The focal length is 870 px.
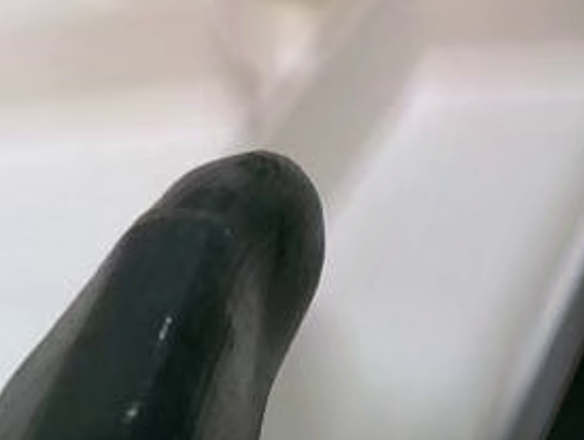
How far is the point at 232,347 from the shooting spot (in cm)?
7.0

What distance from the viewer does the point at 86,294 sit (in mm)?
71

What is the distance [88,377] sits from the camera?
6.3 centimetres

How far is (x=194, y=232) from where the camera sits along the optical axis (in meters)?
0.07

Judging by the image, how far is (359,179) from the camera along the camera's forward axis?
16.0cm

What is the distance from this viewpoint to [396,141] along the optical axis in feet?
0.54

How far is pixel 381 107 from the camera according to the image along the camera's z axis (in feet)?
0.54

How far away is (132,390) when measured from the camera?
0.203ft

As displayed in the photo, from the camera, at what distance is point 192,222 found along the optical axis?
76 mm
